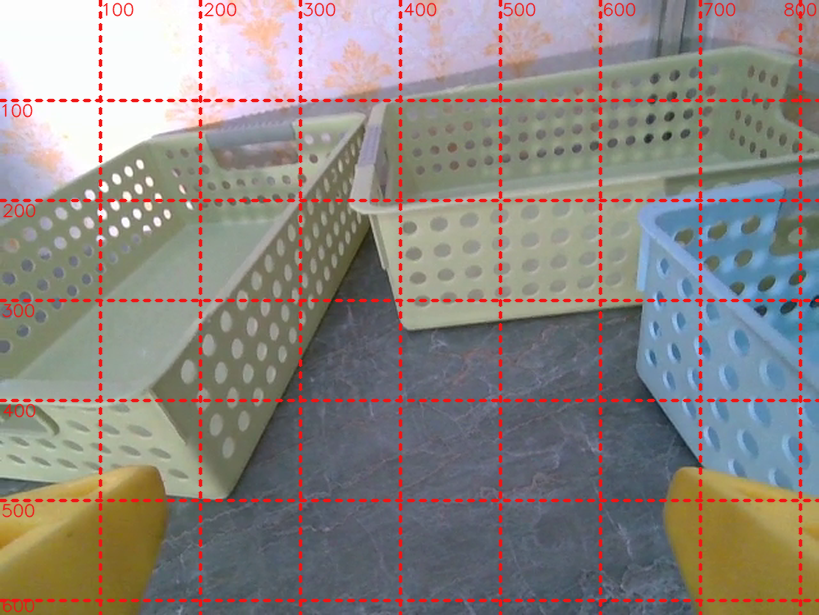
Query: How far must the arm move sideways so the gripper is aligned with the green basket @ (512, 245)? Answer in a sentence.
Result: Seen from the wrist camera, the green basket @ (512, 245) is offset from the fingertips by 5cm to the right.
